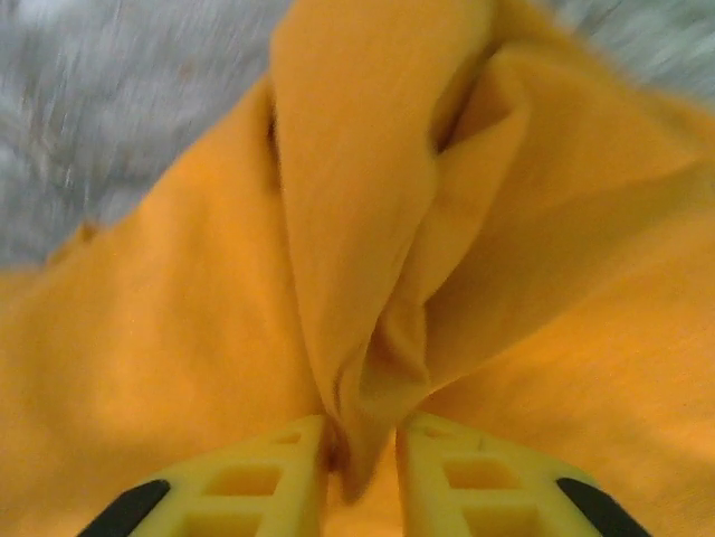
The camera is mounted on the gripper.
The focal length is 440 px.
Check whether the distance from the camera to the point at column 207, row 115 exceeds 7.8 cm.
Yep.
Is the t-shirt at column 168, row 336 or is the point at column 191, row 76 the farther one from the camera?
The point at column 191, row 76.
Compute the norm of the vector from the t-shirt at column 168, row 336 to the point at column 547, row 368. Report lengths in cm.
About 12.1 cm.
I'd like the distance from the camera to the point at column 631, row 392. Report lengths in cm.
About 13.2 cm.
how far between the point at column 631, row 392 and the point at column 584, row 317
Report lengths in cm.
About 2.7 cm.
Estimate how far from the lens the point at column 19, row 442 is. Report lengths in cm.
About 14.0 cm.
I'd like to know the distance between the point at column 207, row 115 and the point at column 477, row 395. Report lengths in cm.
About 15.1 cm.
